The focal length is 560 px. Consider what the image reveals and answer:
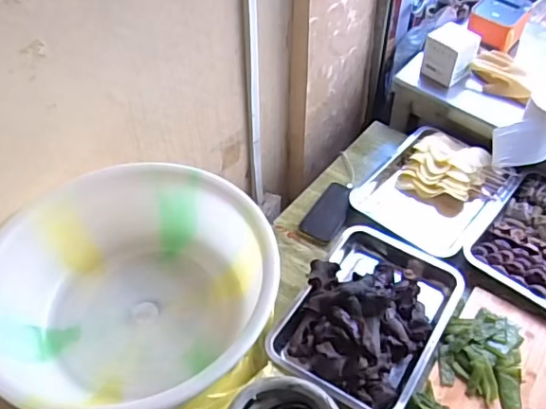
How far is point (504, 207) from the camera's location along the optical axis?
1328 millimetres

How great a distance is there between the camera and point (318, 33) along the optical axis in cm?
124.6

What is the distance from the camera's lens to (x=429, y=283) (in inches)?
43.17

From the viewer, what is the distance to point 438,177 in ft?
4.002

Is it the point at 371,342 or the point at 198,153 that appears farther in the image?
the point at 198,153

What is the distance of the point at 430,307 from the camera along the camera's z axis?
107.9 cm

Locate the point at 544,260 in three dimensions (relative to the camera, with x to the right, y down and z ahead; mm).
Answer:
(631, 131, 1245)

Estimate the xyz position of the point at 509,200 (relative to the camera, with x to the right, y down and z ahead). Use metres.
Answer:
(0.580, -0.011, 1.324)

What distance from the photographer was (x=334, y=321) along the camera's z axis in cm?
100.5

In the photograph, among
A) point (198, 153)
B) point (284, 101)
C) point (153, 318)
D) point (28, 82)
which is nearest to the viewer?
point (28, 82)

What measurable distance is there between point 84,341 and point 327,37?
2.666ft

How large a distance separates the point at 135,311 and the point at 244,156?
534 mm

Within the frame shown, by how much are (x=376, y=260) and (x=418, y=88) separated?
0.506m

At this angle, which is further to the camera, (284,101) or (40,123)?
(284,101)

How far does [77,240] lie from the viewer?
3.094 ft

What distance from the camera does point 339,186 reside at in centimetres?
127.4

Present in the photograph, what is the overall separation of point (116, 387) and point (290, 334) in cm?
33.5

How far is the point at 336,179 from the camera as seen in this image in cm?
130.3

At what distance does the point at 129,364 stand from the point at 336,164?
2.271ft

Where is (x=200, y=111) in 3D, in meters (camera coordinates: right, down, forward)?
(-0.144, -0.187, 1.149)

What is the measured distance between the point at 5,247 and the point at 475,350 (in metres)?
0.786

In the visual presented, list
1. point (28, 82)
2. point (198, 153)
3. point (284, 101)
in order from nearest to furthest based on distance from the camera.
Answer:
1. point (28, 82)
2. point (198, 153)
3. point (284, 101)

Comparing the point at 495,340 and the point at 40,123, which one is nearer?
the point at 40,123
